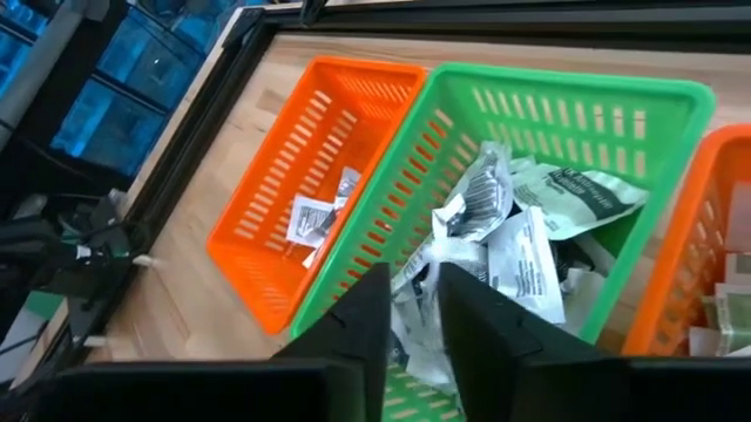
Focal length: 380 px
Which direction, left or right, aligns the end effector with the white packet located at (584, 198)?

right

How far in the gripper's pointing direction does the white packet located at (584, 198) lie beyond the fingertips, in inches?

2.1

